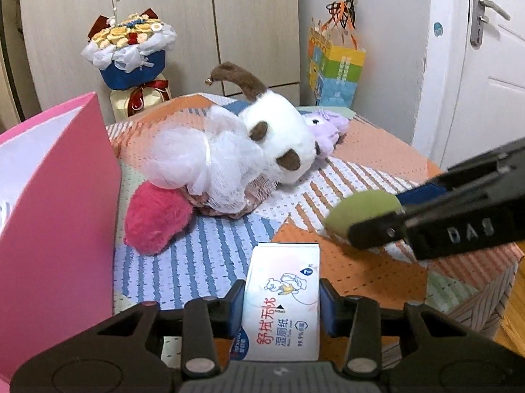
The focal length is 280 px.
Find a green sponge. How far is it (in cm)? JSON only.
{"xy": [359, 207], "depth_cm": 18.3}
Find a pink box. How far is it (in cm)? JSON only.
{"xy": [46, 284], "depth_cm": 8.8}
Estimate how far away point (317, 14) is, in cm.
81.5
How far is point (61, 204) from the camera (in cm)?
12.2
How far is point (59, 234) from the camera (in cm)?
11.3
